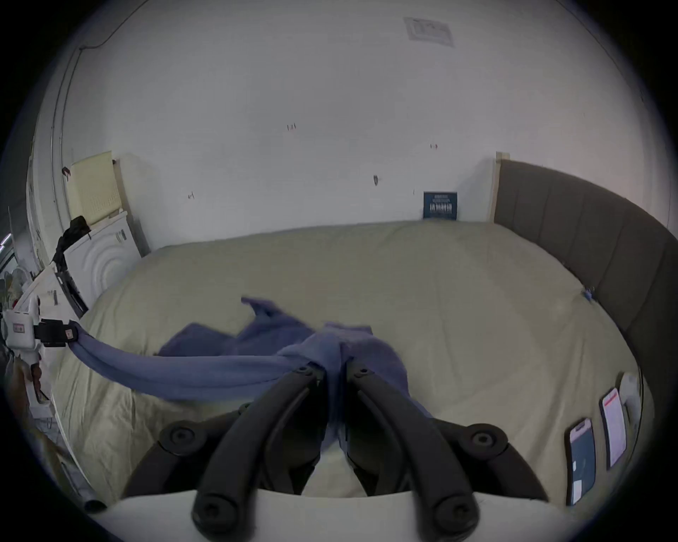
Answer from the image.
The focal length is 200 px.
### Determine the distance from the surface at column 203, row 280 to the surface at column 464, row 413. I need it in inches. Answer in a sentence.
A straight line from the surface at column 203, row 280 to the surface at column 464, row 413 would be 28.3 inches long.

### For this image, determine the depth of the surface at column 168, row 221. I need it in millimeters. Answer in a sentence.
The distance from the camera to the surface at column 168, row 221 is 930 millimeters.

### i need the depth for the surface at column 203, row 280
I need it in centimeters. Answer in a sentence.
The distance from the camera to the surface at column 203, row 280 is 55.0 centimeters.

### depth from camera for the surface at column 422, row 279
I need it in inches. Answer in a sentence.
In camera coordinates, the surface at column 422, row 279 has a depth of 17.3 inches.

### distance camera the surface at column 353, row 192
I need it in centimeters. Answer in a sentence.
The surface at column 353, row 192 lies at roughly 84.0 centimeters from the camera.

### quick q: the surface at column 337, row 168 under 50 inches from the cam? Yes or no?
yes

